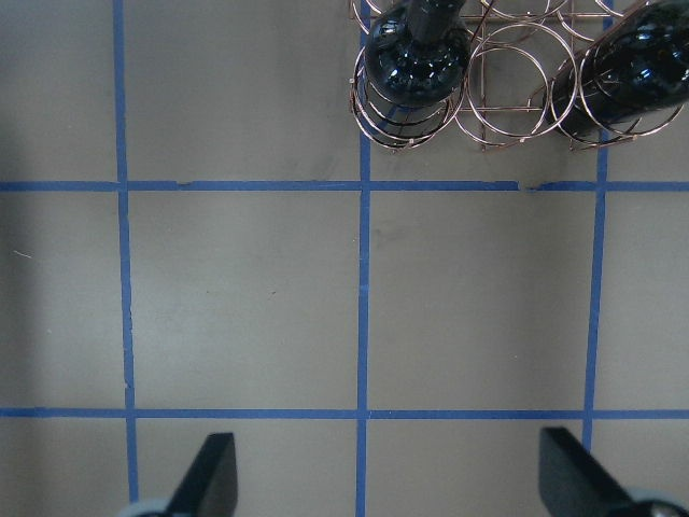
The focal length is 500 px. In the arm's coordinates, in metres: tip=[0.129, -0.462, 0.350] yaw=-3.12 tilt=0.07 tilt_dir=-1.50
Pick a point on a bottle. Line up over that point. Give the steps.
Bottle: pixel (417, 43)
Spot straight below the gripper: (361, 300)
Gap right in the image ~ 0.034 m
Gap up in the image ~ 0.182 m
Image right, in the arm's axes = (cos(yaw), sin(yaw)) = (cos(-3.12), sin(-3.12)) = (-1.000, -0.022)
Image up, in the arm's axes = (-sin(yaw), cos(yaw)) = (0.022, -1.000)
Move = gap right * image right + gap up * image up = 0.034 * (-1.000, -0.022) + 0.182 * (0.022, -1.000) = (-0.030, -0.183) m
Goal = tip + move = (0.129, -0.462) + (-0.030, -0.183) = (0.099, -0.645) m
Distance to move = sqrt((-0.030)**2 + (-0.183)**2) = 0.185 m
Lined up to begin with (within 0.02 m)? 0.185 >= 0.02, so no
